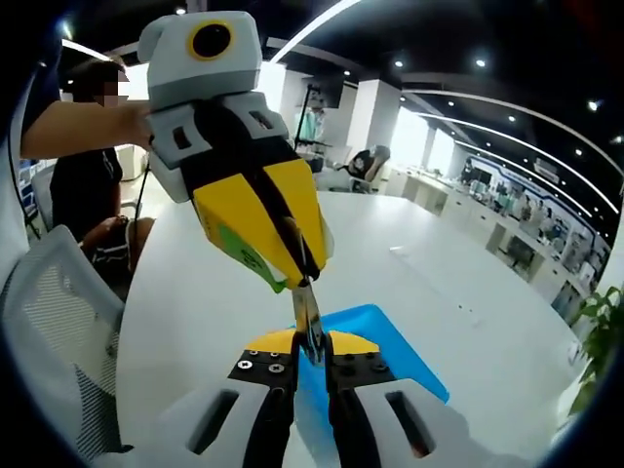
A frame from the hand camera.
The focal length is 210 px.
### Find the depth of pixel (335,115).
Roughly 362.2cm.

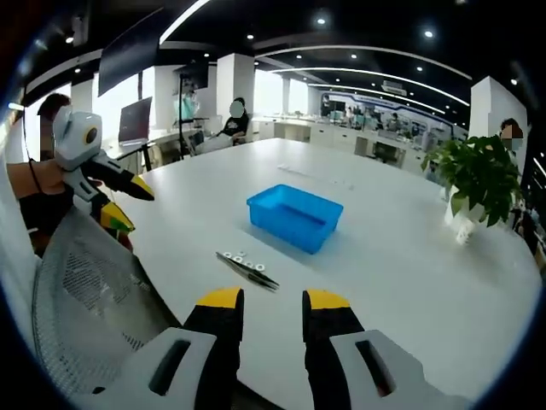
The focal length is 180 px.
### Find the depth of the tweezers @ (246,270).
Roughly 27.2cm.

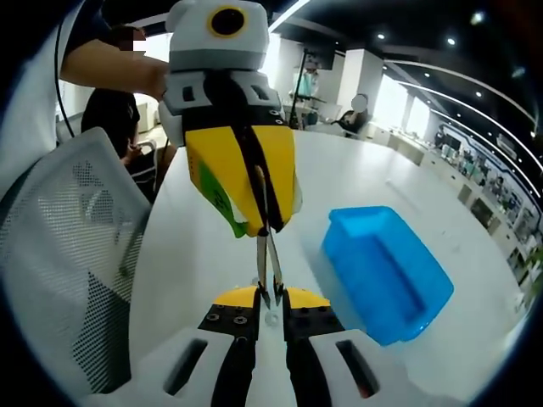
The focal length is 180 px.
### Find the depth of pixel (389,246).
Roughly 22.3cm.

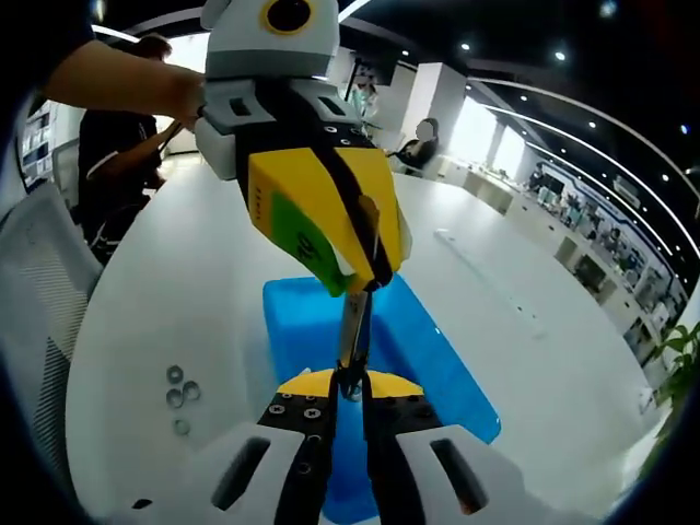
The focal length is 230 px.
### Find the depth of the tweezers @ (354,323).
Roughly 8.6cm.

